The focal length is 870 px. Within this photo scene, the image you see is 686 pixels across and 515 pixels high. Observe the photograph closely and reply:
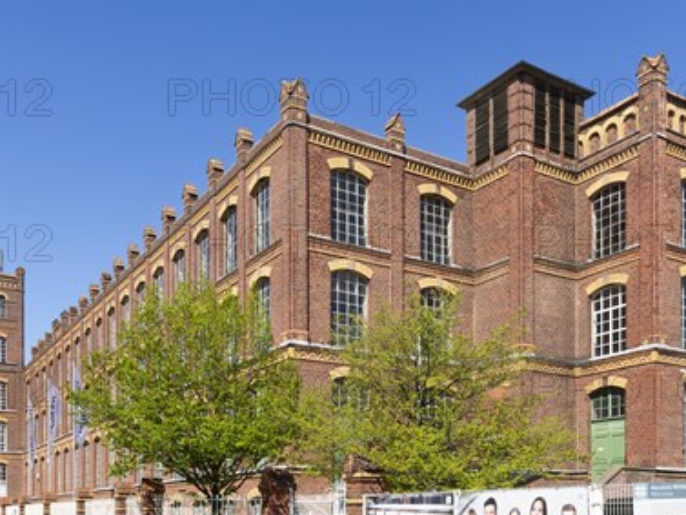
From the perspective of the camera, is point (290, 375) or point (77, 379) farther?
point (77, 379)

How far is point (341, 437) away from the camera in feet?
61.0

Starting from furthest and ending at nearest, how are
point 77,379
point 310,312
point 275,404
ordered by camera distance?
point 77,379, point 310,312, point 275,404

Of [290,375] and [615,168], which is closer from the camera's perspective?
[290,375]

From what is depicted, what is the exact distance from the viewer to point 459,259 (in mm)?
32339

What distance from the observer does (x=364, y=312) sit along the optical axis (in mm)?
29566

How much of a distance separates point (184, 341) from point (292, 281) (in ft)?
15.8

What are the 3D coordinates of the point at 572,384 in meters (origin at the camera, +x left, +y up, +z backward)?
(-8.00, -4.45, -30.30)

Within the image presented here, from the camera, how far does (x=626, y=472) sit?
27.3 metres

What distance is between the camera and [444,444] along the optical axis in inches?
672

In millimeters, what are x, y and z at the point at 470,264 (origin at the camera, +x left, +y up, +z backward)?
(-4740, -277, -32546)

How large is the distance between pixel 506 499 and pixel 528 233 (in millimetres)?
19591

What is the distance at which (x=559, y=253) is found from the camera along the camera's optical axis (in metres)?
31.3

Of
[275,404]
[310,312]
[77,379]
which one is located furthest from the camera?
[77,379]

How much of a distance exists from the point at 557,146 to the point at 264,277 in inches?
465

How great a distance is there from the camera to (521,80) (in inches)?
1250

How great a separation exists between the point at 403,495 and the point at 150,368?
457 inches

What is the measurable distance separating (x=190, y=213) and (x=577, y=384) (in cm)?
1763

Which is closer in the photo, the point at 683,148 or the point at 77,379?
the point at 683,148

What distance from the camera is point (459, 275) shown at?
32058 mm

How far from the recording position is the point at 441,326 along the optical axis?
1875 centimetres

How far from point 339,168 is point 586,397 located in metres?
11.7

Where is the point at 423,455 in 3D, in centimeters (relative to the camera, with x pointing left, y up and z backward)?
(-153, -380, -1655)
